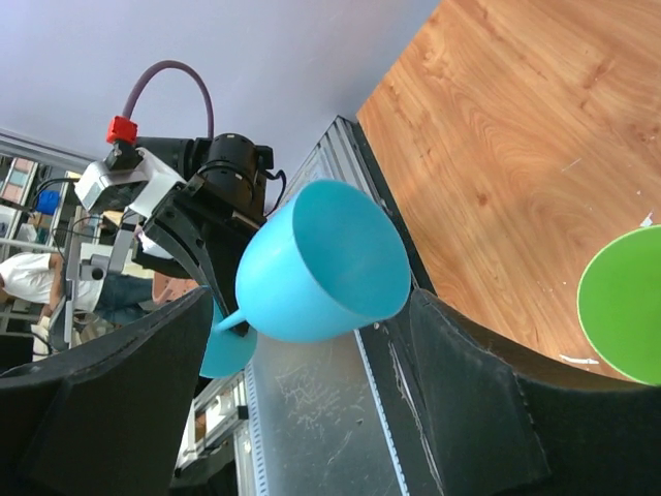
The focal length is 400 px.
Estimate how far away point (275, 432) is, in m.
0.759
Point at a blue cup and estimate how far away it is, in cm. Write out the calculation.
Pixel: (324, 273)
Endpoints: (245, 253), (409, 273)
Size in pixels = √((409 - 245)² + (273 - 253)²) = 165 px
Real size ≈ 9.3 cm
Depth = focal length × real size / size in pixels = 400 × 9.3 / 165 = 22.5 cm
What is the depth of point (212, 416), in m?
0.981
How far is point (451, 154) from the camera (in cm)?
55.2
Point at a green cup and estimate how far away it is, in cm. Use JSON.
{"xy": [621, 281], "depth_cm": 24.2}
